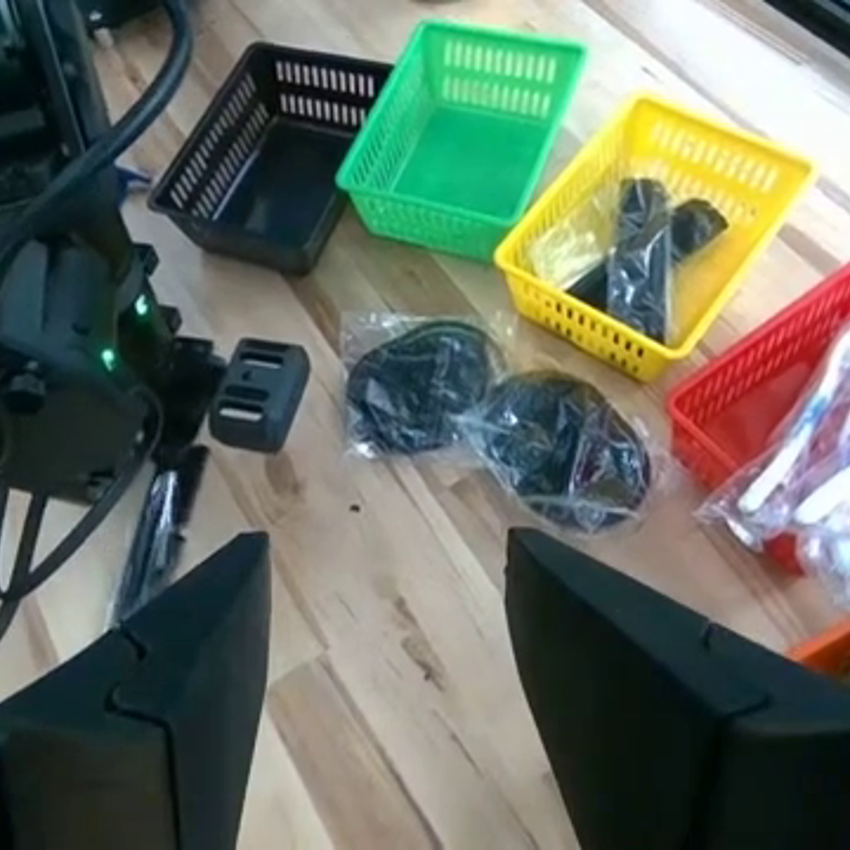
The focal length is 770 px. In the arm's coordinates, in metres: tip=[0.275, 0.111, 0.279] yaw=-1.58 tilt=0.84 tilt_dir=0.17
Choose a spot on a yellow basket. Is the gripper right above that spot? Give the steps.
Yellow basket: at (723, 166)
Spot straight below the gripper: (467, 735)
Gap right in the picture ≈ 0.173 m
Gap up in the picture ≈ 0.305 m
Picture right, in the arm's axes = (cos(yaw), sin(yaw)) = (cos(-1.58), sin(-1.58)) = (-0.009, -1.000)
Picture up, in the arm's axes = (-sin(yaw), cos(yaw)) = (1.000, -0.009)
Move = gap right · picture right + gap up · picture up = 0.173 · (-0.009, -1.000) + 0.305 · (1.000, -0.009) = (0.303, -0.176) m
Goal = tip + move = (0.275, 0.111) + (0.303, -0.176) = (0.578, -0.065) m
Length of the move = √(0.303² + (-0.176)²) = 0.350 m
Lined up (within 0.02 m)? 0.350 ≥ 0.02, so no
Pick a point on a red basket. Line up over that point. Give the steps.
Red basket: at (733, 400)
Spot straight below the gripper: (467, 735)
Gap right in the picture ≈ 0.156 m
Gap up in the picture ≈ 0.167 m
Picture right, in the arm's axes = (cos(yaw), sin(yaw)) = (cos(-1.58), sin(-1.58)) = (-0.009, -1.000)
Picture up, in the arm's axes = (-sin(yaw), cos(yaw)) = (1.000, -0.009)
Move = gap right · picture right + gap up · picture up = 0.156 · (-0.009, -1.000) + 0.167 · (1.000, -0.009) = (0.166, -0.158) m
Goal = tip + move = (0.275, 0.111) + (0.166, -0.158) = (0.441, -0.047) m
Length of the move = √(0.166² + (-0.158)²) = 0.229 m
Lined up before the move (within 0.02 m)? 0.229 ≥ 0.02, so no
